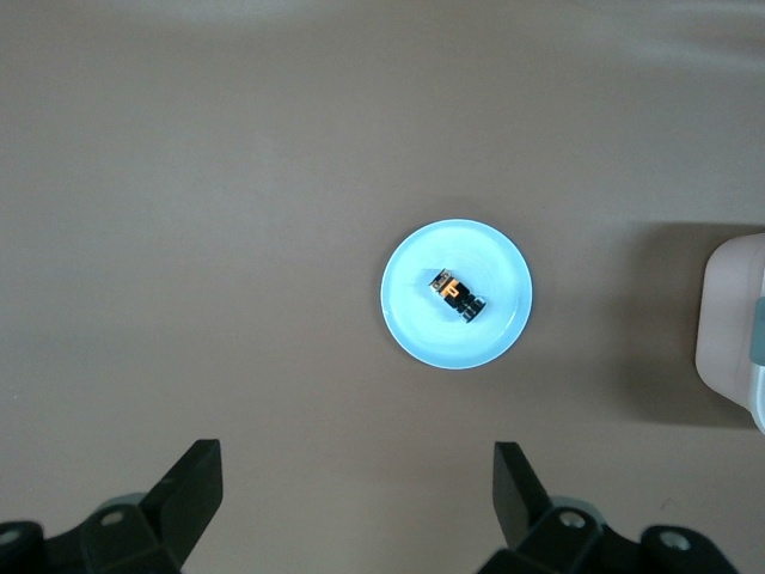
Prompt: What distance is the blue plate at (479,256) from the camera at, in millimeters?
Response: 577 millimeters

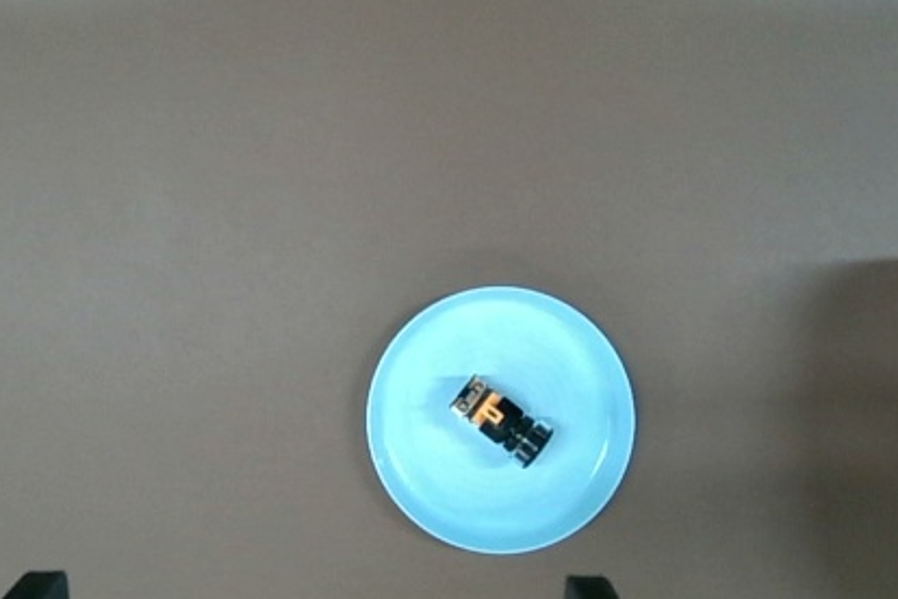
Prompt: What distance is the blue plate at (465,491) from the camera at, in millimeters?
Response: 599 millimeters

